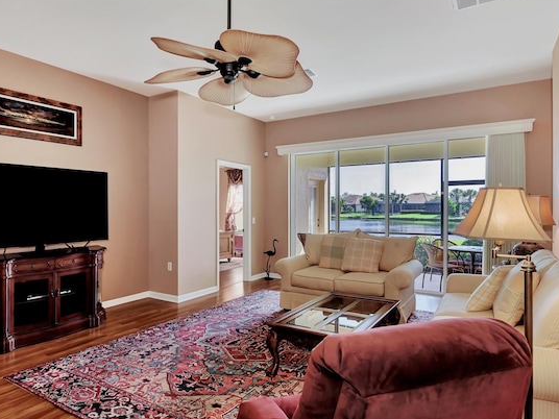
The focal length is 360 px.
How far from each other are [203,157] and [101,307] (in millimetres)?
2522

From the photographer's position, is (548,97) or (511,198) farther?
(548,97)

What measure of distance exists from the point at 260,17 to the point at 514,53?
283 cm

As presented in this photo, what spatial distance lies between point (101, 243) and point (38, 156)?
1.27m

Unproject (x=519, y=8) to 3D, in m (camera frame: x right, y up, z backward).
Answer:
(1.97, 1.65, -2.98)

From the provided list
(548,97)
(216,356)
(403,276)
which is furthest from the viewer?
(548,97)

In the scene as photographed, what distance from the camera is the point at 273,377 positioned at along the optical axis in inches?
108

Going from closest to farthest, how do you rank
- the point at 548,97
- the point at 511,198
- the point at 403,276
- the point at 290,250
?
the point at 511,198 < the point at 403,276 < the point at 548,97 < the point at 290,250

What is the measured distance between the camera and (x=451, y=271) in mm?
5316

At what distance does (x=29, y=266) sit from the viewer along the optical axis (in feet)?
11.1

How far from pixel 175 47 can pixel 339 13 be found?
5.17ft

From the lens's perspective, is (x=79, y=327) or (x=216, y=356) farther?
(x=79, y=327)

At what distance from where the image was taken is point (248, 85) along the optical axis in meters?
2.89

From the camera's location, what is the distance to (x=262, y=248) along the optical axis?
269 inches

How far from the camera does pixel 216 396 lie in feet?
8.16

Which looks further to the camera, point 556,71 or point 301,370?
point 556,71

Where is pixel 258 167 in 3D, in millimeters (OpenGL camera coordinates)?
(-409, 797, -6722)

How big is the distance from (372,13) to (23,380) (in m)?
4.02

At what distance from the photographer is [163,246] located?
5097 mm

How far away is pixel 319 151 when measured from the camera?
6.31m

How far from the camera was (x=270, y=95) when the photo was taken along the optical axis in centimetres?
301

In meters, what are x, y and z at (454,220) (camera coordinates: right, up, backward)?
(2.54, -0.16, -5.28)

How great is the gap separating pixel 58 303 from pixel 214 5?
323 cm
